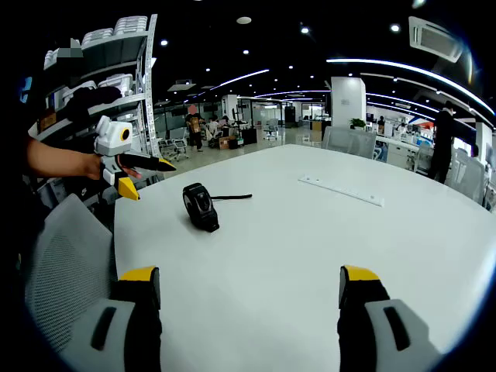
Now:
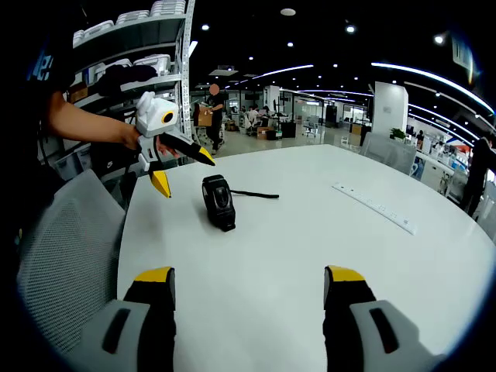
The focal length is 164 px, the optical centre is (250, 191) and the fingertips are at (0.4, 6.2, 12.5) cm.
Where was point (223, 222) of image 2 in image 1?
[208, 224]
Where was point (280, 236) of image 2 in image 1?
[260, 231]
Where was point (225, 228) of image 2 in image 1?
[210, 229]
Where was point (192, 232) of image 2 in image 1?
[179, 238]
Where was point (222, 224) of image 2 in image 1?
[206, 226]
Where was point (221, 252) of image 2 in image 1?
[209, 252]
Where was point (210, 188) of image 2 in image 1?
[191, 195]
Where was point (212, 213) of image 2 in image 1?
[196, 218]
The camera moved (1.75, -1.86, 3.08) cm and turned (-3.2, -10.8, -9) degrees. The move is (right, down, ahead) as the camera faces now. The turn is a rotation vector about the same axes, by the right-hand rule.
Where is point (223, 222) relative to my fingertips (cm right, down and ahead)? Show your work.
Same point in image 1: (208, 224)
Lens distortion: too large to triangulate
Estimated depth ~ 31.4 cm
Right of the camera ~ -5.3 cm
Down from the camera ~ 6.1 cm
Offset = (right, down, depth) - fingertips = (-5.3, 6.1, 31.4) - (0.4, 6.2, 12.5) = (-5.7, -0.1, 18.9) cm
Between the fingers? no
